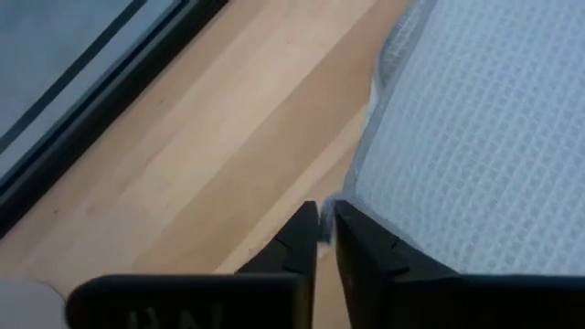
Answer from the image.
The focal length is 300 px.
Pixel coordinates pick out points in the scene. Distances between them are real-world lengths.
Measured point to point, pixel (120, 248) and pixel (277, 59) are 17.7 centimeters apart.
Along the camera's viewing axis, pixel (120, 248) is 20.6 centimeters out.
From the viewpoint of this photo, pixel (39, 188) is 22.1 centimeters away.
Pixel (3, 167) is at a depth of 22.0 centimeters.
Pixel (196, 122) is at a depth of 22.0 centimeters.
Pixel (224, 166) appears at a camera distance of 20.9 centimeters.
